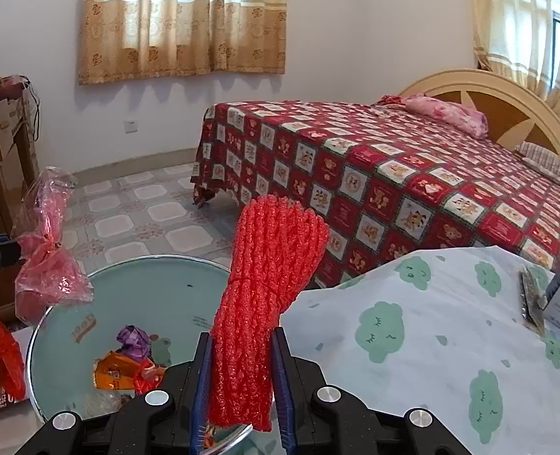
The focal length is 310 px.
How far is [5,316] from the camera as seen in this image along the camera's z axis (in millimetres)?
700

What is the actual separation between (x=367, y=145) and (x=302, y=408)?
0.823 metres

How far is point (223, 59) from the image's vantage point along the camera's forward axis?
1.870m

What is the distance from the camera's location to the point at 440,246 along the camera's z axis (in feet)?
1.997

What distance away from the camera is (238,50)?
77.27 inches

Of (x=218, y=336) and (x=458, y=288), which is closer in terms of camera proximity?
(x=218, y=336)

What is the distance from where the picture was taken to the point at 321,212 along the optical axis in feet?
2.981

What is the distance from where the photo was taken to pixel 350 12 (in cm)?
235.6

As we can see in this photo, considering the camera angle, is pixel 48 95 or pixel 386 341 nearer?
pixel 386 341

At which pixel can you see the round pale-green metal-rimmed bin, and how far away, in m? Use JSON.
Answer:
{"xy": [126, 297], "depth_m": 0.299}

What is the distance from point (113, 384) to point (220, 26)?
2159 mm

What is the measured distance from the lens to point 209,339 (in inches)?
4.14

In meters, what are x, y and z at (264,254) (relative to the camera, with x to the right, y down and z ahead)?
(-0.007, 0.012, 0.137)

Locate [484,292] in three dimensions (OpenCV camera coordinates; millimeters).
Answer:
(248, 68, 301)

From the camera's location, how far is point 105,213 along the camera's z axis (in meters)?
1.493

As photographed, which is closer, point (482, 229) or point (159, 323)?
point (159, 323)

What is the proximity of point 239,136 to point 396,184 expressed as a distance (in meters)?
0.702

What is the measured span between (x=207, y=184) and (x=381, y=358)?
4.353ft
